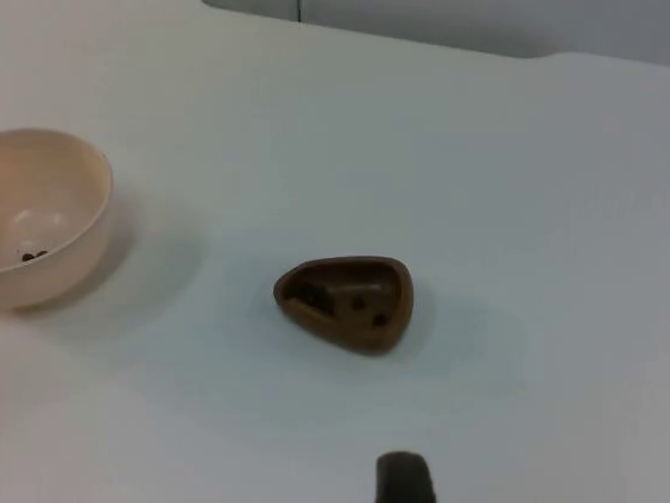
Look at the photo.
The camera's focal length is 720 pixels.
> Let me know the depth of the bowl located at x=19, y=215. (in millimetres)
557 mm
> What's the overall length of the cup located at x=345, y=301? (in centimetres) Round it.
9 cm
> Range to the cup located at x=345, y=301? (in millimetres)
487 mm
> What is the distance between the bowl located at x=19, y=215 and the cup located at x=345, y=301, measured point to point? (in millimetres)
264 mm
